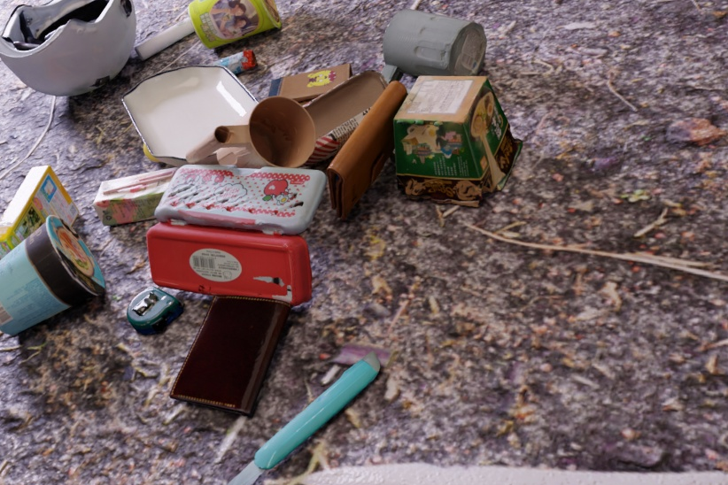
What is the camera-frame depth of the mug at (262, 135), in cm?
93.0
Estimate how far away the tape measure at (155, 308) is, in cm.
89.6
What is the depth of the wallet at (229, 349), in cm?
80.5
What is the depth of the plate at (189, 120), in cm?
109.4
